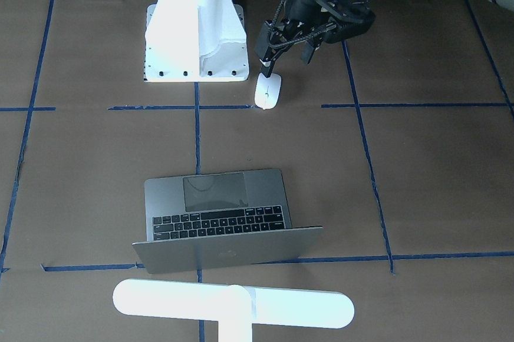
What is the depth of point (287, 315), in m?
0.462
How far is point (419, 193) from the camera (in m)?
0.925
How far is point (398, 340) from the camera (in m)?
0.788
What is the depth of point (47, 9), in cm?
110.9
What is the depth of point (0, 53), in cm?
104.2
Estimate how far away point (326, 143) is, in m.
0.969
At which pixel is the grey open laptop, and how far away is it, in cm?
(178, 229), 85.2 cm
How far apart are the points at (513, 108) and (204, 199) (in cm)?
82.9
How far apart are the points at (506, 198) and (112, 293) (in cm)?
90.5
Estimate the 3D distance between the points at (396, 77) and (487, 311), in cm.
61.4
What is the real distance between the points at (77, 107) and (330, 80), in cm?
64.0
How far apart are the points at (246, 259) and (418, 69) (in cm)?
70.9
